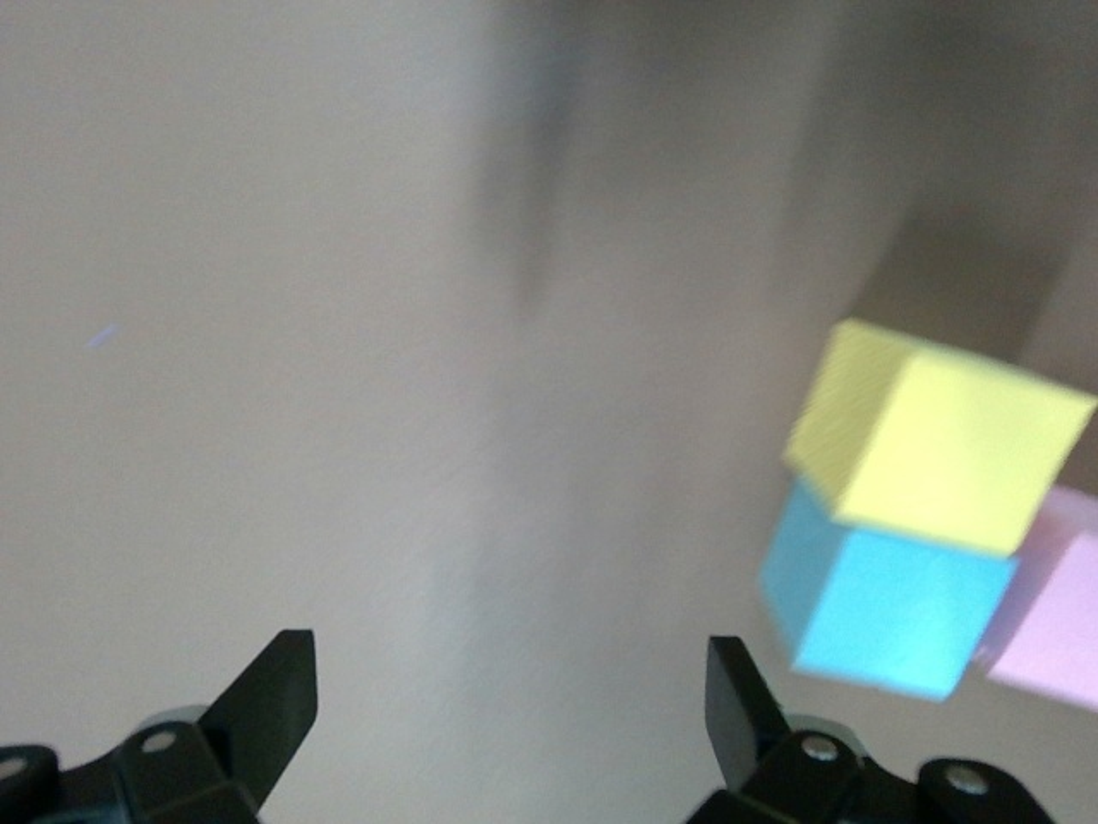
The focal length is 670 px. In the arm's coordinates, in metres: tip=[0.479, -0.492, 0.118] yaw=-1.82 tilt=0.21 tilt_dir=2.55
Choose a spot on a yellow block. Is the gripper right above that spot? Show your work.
Yellow block: pixel (935, 438)
Going straight down, the gripper lands at: (551, 477)
Error right in the image ≈ 0.130 m
Error up in the image ≈ 0.037 m
Image right, in the arm's axes = (cos(yaw), sin(yaw)) = (cos(-1.82), sin(-1.82)) = (-0.247, -0.969)
Image up, in the arm's axes = (-sin(yaw), cos(yaw)) = (0.969, -0.247)
Move = error right × image right + error up × image up = 0.130 × (-0.247, -0.969) + 0.037 × (0.969, -0.247) = (0.004, -0.135) m
New position = tip + move = (0.479, -0.492) + (0.004, -0.135) = (0.483, -0.627) m
Distance to move = √(0.004² + (-0.135)²) = 0.135 m
Lined up (within 0.02 m)? 0.135 ≥ 0.02, so no
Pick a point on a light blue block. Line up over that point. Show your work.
Light blue block: pixel (875, 601)
Going straight down, the gripper lands at: (551, 477)
Error right in the image ≈ 0.117 m
Error up in the image ≈ -0.022 m
Image right, in the arm's axes = (cos(yaw), sin(yaw)) = (cos(-1.82), sin(-1.82)) = (-0.247, -0.969)
Image up, in the arm's axes = (-sin(yaw), cos(yaw)) = (0.969, -0.247)
Move = error right × image right + error up × image up = 0.117 × (-0.247, -0.969) + (-0.022) × (0.969, -0.247) = (-0.050, -0.108) m
New position = tip + move = (0.479, -0.492) + (-0.050, -0.108) = (0.429, -0.600) m
Distance to move = √((-0.050)² + (-0.108)²) = 0.119 m
Lined up already (within 0.02 m)? 0.119 ≥ 0.02, so no
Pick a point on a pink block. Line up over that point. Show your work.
Pink block: pixel (1055, 627)
Going straight down, the gripper lands at: (551, 477)
Error right in the image ≈ 0.181 m
Error up in the image ≈ -0.032 m
Image right, in the arm's axes = (cos(yaw), sin(yaw)) = (cos(-1.82), sin(-1.82)) = (-0.247, -0.969)
Image up, in the arm's axes = (-sin(yaw), cos(yaw)) = (0.969, -0.247)
Move = error right × image right + error up × image up = 0.181 × (-0.247, -0.969) + (-0.032) × (0.969, -0.247) = (-0.076, -0.167) m
New position = tip + move = (0.479, -0.492) + (-0.076, -0.167) = (0.403, -0.659) m
Distance to move = √((-0.076)² + (-0.167)²) = 0.183 m
Lined up already (within 0.02 m)? 0.183 ≥ 0.02, so no
